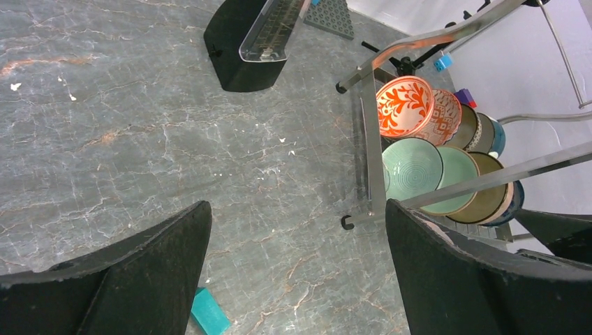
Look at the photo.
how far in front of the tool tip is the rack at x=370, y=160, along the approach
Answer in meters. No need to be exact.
0.24 m
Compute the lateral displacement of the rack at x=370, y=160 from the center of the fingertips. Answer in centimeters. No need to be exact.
right: 11 cm
